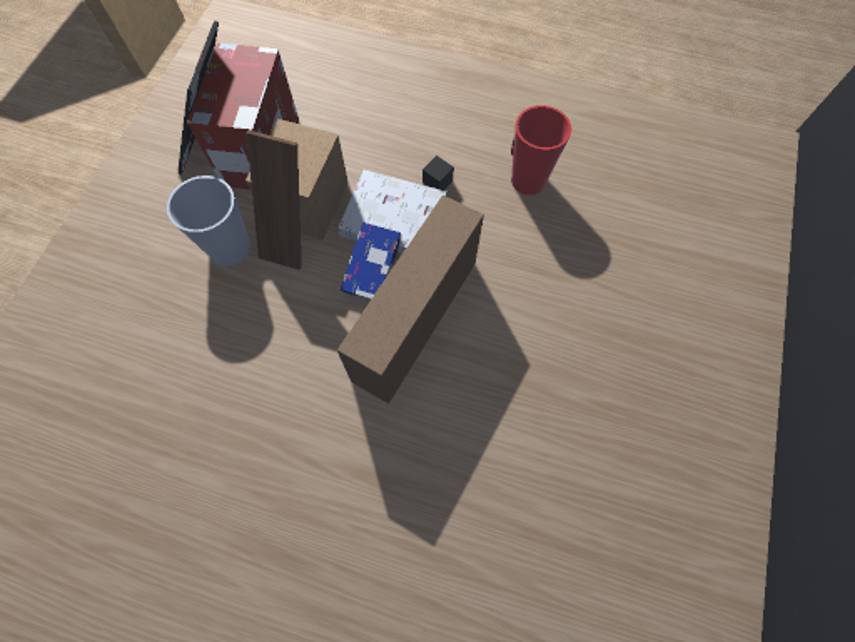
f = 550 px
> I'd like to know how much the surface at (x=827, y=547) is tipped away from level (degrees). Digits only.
90
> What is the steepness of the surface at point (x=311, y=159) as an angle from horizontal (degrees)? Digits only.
0
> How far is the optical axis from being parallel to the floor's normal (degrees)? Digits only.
22
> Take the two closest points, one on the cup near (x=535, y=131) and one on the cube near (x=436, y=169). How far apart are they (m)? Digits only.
0.078
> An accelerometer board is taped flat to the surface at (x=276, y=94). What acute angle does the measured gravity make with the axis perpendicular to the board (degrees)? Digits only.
90
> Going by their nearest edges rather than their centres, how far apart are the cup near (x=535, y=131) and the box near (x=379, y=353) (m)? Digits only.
0.118
